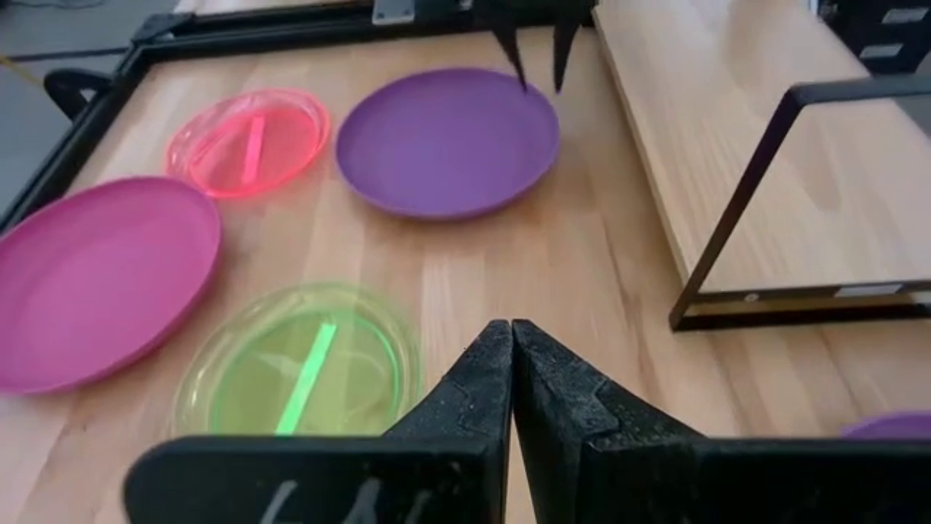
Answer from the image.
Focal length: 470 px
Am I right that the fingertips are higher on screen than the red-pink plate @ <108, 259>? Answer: No.
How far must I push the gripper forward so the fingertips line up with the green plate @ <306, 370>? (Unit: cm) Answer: About 17.4cm.
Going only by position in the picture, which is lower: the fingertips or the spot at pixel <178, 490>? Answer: The spot at pixel <178, 490>.
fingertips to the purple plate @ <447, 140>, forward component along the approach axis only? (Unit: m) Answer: About 0.356m.
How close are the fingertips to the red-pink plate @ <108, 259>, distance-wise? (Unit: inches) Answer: About 16.1in.
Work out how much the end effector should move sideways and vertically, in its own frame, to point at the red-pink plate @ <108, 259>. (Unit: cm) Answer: Left by 30.7cm / down by 7.0cm.
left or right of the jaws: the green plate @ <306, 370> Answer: Left.
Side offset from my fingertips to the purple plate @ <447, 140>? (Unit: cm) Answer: Left by 3.2cm.
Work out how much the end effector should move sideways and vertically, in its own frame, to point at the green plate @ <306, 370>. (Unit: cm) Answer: Left by 11.9cm / down by 11.6cm.
